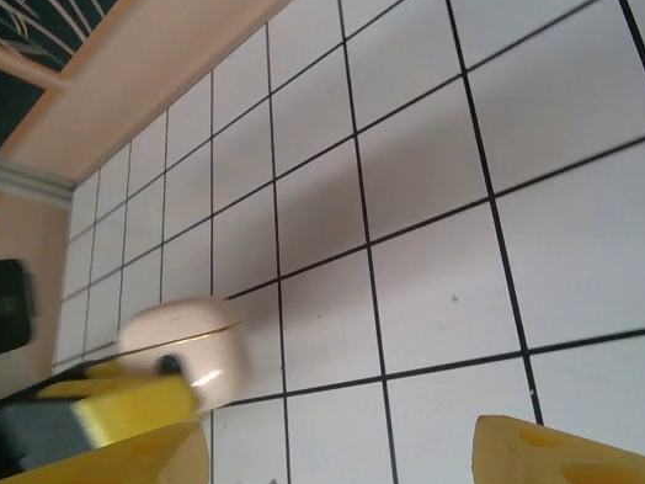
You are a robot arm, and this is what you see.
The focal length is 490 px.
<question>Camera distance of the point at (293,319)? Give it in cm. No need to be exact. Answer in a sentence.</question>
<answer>In this image, the depth of the point at (293,319) is roughly 41 cm.</answer>
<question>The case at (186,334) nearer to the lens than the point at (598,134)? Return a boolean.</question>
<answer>true</answer>
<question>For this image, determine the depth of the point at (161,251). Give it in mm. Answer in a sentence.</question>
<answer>The point at (161,251) sits 588 mm from the camera.</answer>
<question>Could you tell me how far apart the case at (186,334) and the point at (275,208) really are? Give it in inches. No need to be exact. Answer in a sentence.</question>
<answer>A straight line from the case at (186,334) to the point at (275,208) would be 11 in long.</answer>
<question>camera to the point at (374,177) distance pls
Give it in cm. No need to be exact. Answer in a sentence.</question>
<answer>In camera coordinates, the point at (374,177) has a depth of 39 cm.</answer>
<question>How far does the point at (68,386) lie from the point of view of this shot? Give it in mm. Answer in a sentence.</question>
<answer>The point at (68,386) is at a depth of 191 mm.</answer>
